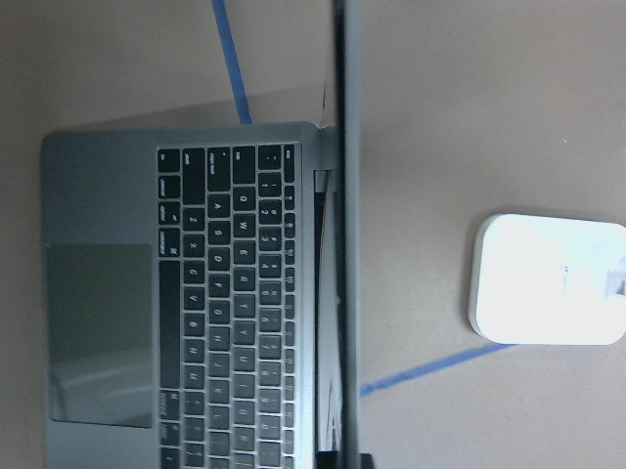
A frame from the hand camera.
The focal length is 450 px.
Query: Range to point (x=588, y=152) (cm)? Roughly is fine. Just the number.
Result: 45
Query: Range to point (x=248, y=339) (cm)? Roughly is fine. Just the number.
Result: 33
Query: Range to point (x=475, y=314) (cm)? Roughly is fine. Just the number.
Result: 42
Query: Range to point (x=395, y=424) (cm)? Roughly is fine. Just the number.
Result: 42
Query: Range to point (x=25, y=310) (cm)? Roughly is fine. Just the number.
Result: 35
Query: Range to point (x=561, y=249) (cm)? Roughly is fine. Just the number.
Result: 43
